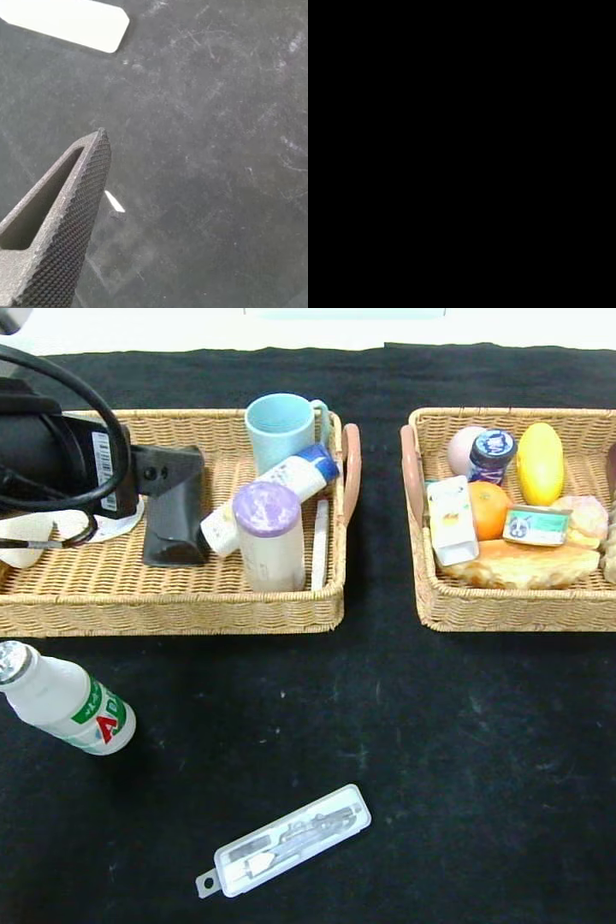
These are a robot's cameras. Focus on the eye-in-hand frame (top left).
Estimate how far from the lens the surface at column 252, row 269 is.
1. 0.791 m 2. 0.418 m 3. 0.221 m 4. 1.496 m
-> 3
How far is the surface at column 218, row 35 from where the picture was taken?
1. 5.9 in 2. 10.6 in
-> 2
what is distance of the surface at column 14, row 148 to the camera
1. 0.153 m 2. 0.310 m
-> 2
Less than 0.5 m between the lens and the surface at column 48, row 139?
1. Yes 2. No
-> 1
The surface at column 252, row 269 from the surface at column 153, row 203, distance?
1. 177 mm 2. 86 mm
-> 2
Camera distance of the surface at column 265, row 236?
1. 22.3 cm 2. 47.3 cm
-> 1
